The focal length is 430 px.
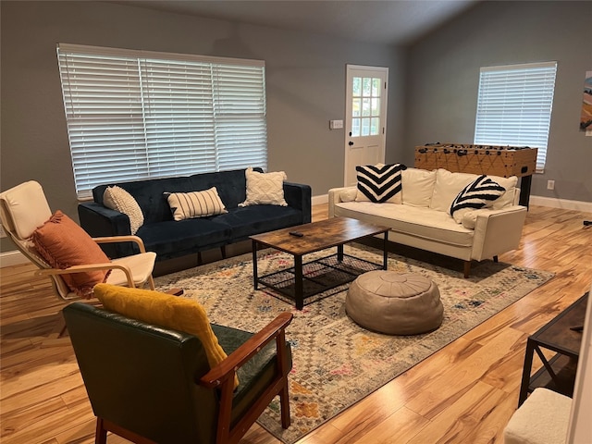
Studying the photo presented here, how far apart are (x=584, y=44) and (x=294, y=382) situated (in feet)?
19.7

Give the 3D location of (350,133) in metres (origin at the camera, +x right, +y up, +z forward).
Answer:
(0.87, 1.42, 6.95)

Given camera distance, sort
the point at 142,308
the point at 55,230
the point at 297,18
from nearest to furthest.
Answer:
the point at 142,308, the point at 55,230, the point at 297,18

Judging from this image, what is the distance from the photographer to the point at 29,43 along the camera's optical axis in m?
3.92

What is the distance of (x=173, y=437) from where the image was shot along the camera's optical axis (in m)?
1.45

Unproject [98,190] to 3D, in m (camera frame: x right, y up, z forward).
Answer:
(-1.80, 0.29, 3.94)

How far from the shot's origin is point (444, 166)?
227 inches

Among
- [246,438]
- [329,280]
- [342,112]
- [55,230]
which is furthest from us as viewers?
[342,112]

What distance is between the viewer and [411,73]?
25.2ft

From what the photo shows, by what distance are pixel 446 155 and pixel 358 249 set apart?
2.16 meters

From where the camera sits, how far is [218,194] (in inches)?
179

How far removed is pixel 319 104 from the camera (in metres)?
6.41

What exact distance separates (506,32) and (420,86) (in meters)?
1.58

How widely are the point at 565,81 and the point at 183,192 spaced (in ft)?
17.5

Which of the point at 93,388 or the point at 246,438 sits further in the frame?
the point at 246,438

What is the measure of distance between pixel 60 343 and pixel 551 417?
8.97 ft

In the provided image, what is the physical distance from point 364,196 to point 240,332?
3066mm

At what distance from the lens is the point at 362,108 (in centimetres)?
707

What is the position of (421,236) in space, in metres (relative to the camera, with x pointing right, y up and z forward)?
(1.13, -0.13, 3.90)

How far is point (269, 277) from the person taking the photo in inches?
147

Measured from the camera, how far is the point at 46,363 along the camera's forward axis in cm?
258

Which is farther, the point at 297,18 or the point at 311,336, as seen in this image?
the point at 297,18

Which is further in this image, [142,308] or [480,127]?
[480,127]
